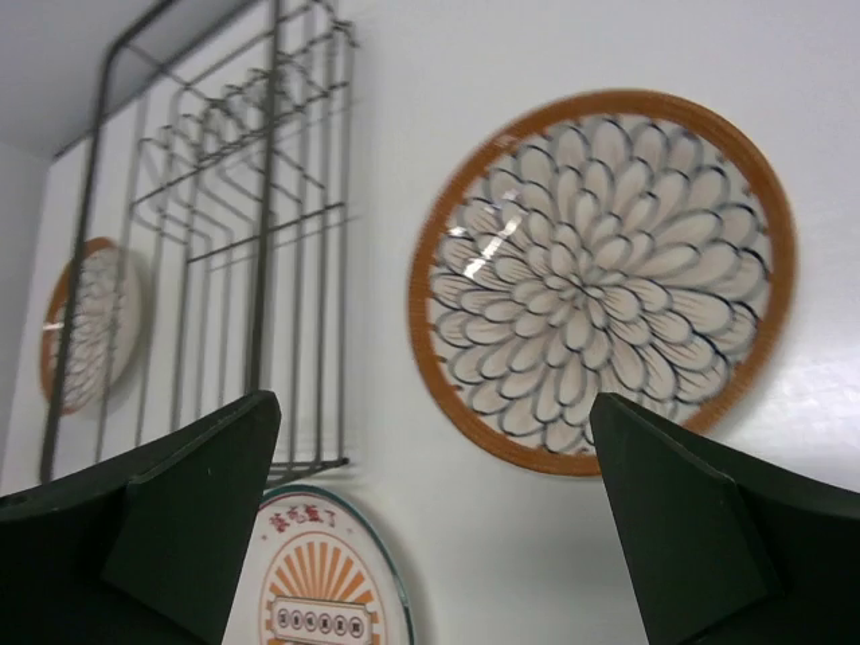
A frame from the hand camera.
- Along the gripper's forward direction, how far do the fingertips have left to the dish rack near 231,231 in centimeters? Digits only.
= 33
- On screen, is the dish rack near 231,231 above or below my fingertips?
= above
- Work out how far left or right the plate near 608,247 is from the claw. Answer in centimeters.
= right by 10
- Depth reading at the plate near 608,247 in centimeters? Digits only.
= 30
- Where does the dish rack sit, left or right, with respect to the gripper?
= left
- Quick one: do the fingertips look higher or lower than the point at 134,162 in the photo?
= lower
